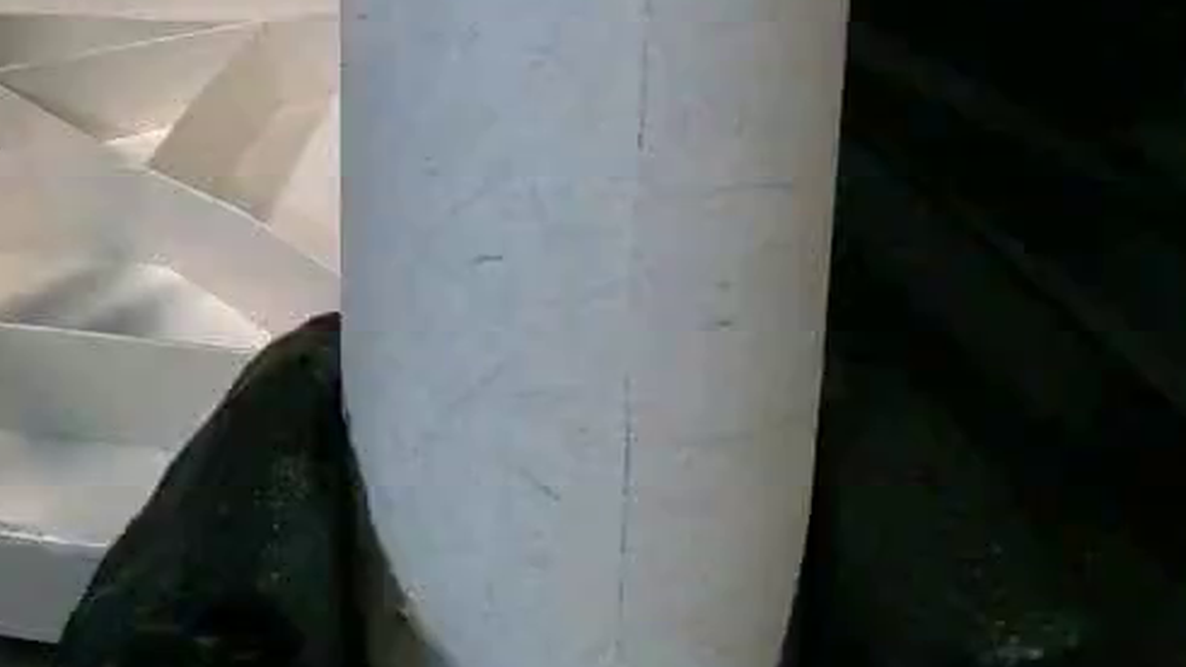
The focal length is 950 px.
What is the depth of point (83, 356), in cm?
19.1
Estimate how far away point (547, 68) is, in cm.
6.2
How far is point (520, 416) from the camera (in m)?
0.07
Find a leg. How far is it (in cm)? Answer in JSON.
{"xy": [593, 230], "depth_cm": 6.3}
